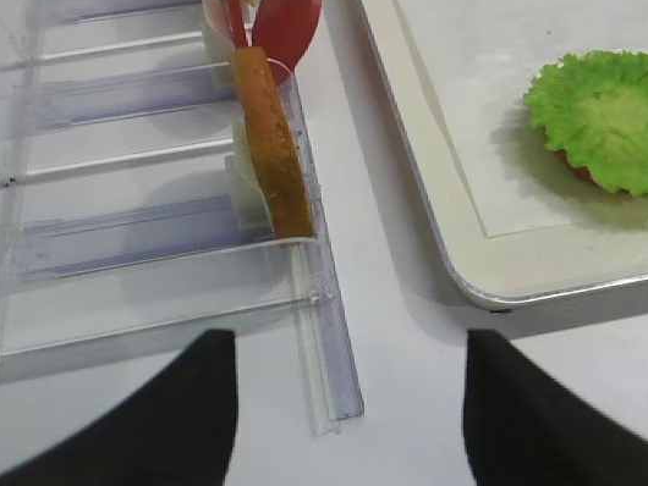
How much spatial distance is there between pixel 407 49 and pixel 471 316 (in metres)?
0.21

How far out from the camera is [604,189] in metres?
0.34

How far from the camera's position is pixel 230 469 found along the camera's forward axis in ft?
0.89

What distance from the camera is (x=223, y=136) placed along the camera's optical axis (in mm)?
381

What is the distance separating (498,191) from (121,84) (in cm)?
25.9

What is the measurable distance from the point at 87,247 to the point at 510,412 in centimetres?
29.7

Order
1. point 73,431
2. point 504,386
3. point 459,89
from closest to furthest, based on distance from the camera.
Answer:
point 504,386
point 73,431
point 459,89

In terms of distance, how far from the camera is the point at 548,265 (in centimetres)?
31.3

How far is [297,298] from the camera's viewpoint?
0.31 m

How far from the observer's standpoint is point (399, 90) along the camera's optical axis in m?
0.39

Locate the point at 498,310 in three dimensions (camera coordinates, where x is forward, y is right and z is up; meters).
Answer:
(0.299, 0.088, -0.034)

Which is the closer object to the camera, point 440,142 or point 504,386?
point 504,386

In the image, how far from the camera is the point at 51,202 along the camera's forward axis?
36.0 centimetres

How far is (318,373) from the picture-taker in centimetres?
29.1

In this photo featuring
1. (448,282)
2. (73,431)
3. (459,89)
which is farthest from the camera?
(459,89)

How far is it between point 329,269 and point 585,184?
0.509ft

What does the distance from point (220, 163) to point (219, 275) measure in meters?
0.08

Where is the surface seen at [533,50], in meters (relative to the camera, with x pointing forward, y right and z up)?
(0.403, 0.143, 0.131)

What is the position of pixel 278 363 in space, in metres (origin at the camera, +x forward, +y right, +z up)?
(0.295, -0.022, -0.059)

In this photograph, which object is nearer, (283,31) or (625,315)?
(625,315)

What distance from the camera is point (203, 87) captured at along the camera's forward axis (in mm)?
407

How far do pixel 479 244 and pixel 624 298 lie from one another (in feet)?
0.25

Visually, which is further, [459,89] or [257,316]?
[459,89]
